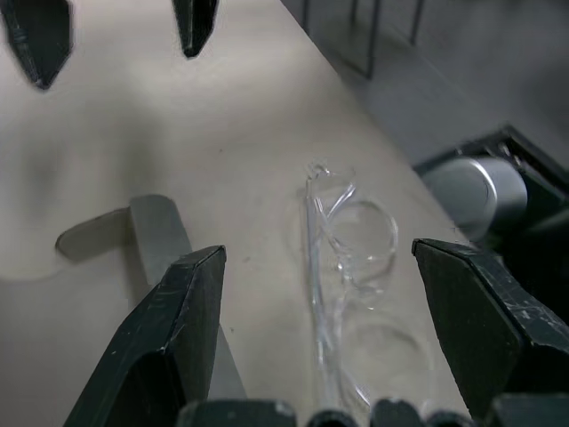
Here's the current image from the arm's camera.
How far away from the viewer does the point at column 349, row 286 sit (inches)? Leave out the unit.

6.3

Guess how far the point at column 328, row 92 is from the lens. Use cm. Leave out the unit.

22.9

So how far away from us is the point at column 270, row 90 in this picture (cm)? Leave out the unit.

23.3

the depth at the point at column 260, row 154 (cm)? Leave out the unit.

20.3

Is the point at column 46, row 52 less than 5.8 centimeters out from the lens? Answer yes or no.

no

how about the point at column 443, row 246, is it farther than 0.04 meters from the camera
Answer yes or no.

yes

